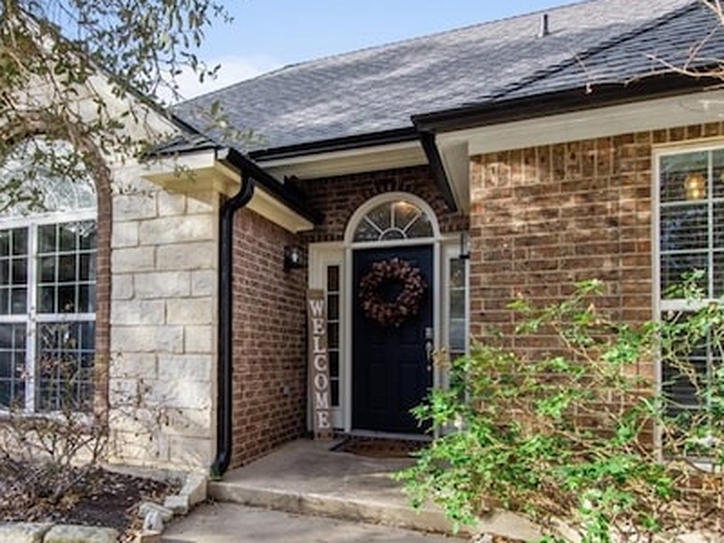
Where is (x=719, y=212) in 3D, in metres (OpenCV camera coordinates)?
(2.32, -0.38, 4.08)

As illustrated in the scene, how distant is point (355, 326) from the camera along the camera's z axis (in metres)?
7.10

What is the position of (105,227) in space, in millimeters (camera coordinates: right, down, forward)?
(-2615, -454, 5618)

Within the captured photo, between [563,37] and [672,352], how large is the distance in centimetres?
562

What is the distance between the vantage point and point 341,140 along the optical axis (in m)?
5.86

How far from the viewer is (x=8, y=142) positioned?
4.91 meters

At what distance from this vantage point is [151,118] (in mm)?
5204

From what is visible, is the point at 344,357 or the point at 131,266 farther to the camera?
the point at 344,357

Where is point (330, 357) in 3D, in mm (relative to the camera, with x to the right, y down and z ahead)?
(-418, 1087, 7188)

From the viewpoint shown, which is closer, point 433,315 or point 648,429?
point 648,429

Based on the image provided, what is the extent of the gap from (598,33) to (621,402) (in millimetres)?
5496

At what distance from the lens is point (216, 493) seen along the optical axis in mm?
4753

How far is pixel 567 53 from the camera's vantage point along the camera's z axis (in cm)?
692

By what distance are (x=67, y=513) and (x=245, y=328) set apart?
2.26 m

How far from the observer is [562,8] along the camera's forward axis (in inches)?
382

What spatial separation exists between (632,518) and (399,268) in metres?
4.02

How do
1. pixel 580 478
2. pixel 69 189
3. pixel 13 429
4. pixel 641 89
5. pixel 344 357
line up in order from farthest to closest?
pixel 344 357 > pixel 69 189 > pixel 13 429 > pixel 641 89 > pixel 580 478

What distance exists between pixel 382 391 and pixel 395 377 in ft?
0.79

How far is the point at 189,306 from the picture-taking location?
16.9 ft

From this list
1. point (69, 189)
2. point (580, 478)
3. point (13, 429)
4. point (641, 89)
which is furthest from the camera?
point (69, 189)

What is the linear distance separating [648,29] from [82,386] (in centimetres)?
586

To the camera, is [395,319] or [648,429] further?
[395,319]

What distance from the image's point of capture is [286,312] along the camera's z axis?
6.69m
